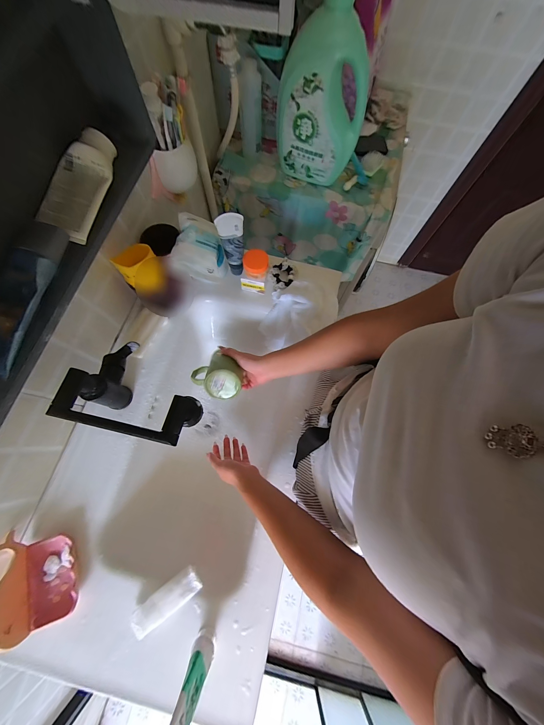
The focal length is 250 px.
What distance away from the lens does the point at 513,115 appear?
91.4 centimetres

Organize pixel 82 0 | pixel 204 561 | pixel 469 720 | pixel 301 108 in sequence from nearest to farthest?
pixel 469 720 < pixel 82 0 < pixel 204 561 < pixel 301 108

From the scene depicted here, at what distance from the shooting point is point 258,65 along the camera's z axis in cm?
66.6

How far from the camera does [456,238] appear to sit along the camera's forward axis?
1428 mm

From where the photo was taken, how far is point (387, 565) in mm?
187

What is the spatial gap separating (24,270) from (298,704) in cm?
176.5

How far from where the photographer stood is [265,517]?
391 mm

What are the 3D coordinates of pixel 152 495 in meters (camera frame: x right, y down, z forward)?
(-0.250, 0.278, 0.531)

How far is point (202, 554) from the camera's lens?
1.619ft

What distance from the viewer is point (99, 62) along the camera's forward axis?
34.1cm

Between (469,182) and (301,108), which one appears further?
(469,182)

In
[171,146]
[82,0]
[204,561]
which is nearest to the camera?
[82,0]

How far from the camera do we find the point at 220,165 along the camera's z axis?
794 mm

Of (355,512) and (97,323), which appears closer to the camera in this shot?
(355,512)

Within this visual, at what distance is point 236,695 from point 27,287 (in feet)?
2.248

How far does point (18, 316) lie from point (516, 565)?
1.586 feet

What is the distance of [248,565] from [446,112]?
1.557 metres

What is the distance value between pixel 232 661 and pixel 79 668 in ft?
0.794

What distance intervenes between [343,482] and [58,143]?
606 mm

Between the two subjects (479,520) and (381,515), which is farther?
(381,515)

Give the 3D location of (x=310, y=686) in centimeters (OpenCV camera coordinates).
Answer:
(16.4, 136.8, 107.4)

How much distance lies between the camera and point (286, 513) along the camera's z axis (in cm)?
39.1

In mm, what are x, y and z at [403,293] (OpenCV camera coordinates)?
(827, -436, 1596)
